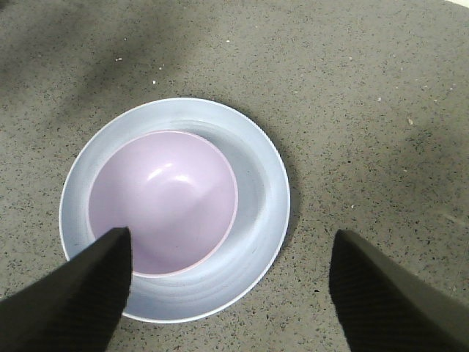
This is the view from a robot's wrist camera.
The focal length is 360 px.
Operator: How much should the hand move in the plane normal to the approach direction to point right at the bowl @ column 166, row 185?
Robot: The sideways and vertical offset from the gripper's axis to the bowl @ column 166, row 185 is 0.068 m left and 0.084 m down.
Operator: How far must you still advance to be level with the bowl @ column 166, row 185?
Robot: To be level with the bowl @ column 166, row 185, the gripper must still advance 0.244 m.
